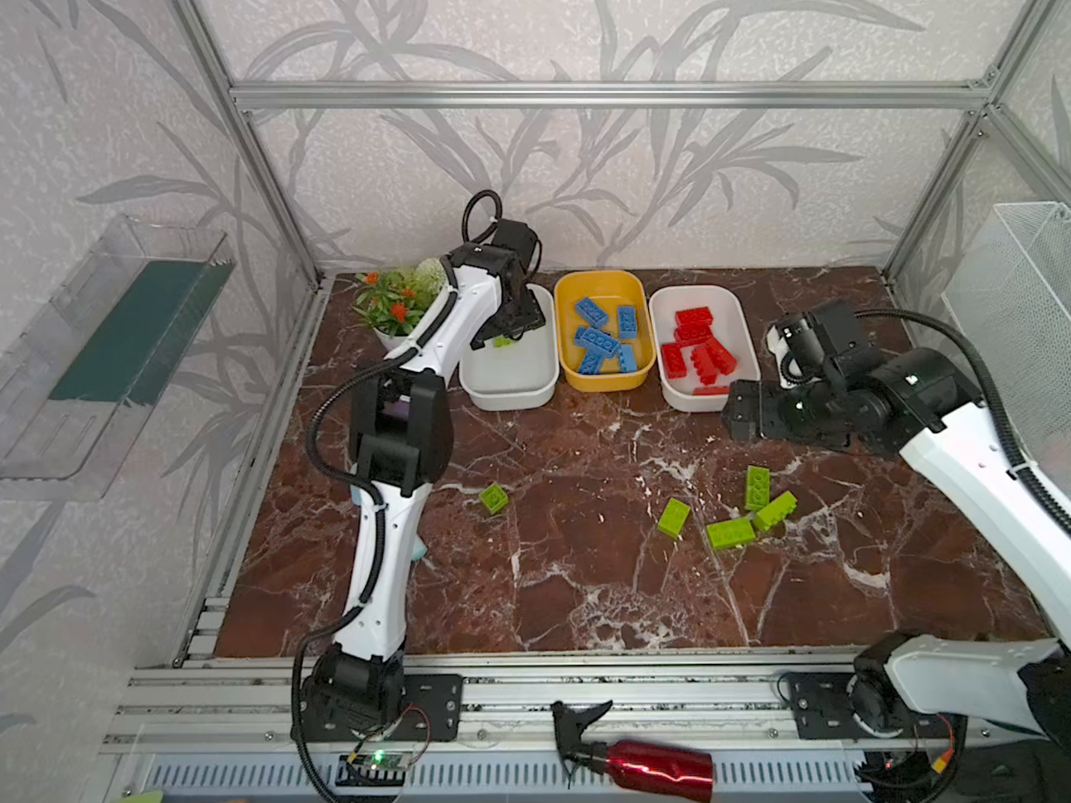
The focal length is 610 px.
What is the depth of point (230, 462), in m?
1.001
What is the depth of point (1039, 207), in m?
0.816
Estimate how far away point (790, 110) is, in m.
1.016
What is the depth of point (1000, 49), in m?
0.919
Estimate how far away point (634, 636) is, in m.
0.809
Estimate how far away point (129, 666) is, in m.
0.778
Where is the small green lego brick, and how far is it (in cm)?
(676, 515), 90.1 cm
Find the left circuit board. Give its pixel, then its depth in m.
(385, 764), 0.713 m
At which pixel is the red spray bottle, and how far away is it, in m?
(625, 762), 0.680 m
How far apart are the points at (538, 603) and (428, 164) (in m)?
0.740
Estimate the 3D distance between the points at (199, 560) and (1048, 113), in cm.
140.3
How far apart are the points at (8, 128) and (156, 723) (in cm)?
70.1
